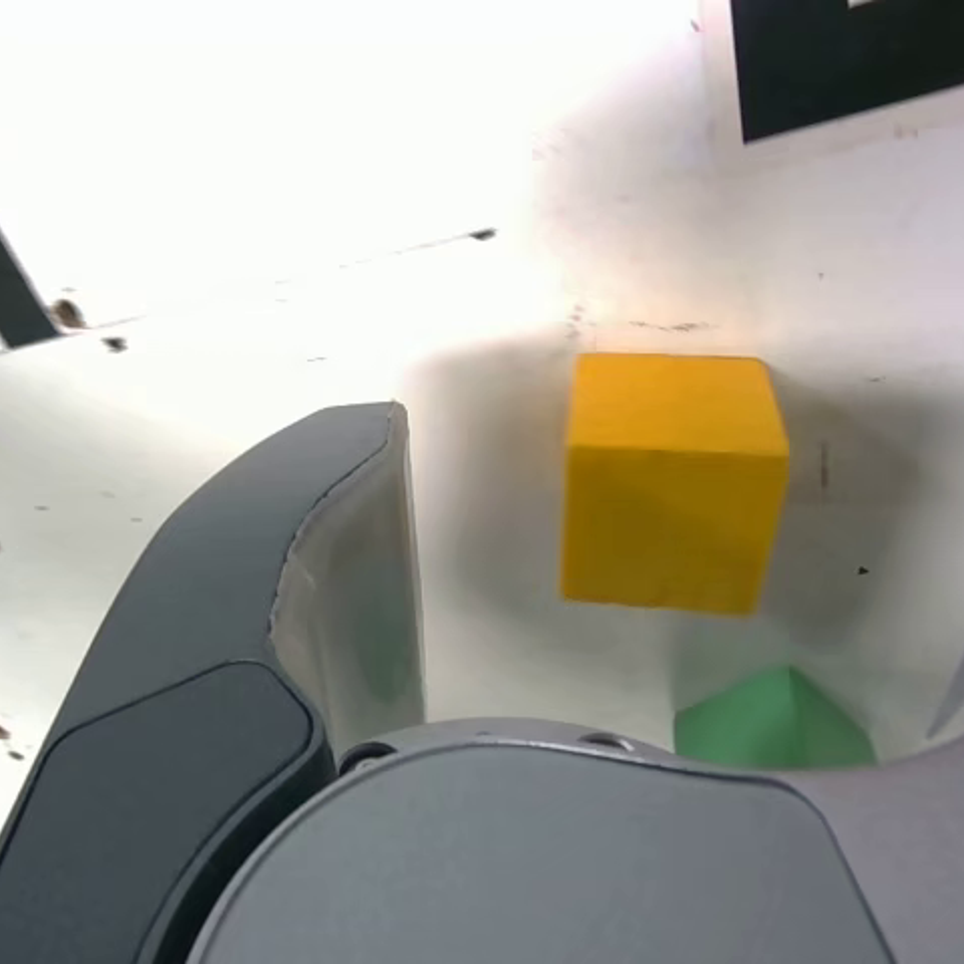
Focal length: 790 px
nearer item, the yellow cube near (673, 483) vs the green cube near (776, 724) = yellow cube
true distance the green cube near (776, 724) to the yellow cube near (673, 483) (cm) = 11
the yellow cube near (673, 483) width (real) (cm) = 4
